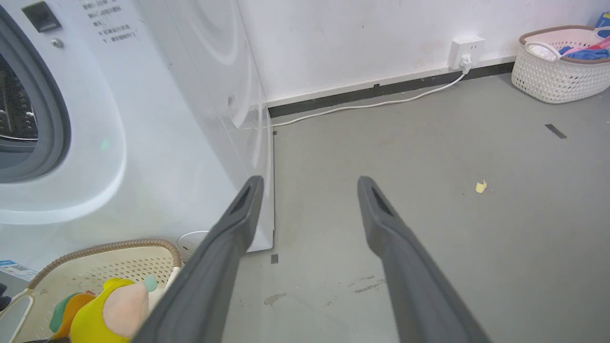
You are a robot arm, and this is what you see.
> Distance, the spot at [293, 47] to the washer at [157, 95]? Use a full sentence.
The Euclidean distance from the spot at [293, 47] to the washer at [157, 95] measures 0.585 metres.
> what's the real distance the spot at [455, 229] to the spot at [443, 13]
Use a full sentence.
distance from the spot at [455, 229] to the spot at [443, 13] is roughly 0.642 metres
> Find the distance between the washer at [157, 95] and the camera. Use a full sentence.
The washer at [157, 95] appears at a camera distance of 0.231 metres.
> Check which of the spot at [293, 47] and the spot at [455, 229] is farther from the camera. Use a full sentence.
Out of the spot at [293, 47] and the spot at [455, 229], the one further from the camera is the spot at [293, 47].
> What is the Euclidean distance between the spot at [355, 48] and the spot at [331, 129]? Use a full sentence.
The spot at [355, 48] and the spot at [331, 129] sit about 0.263 metres from each other.
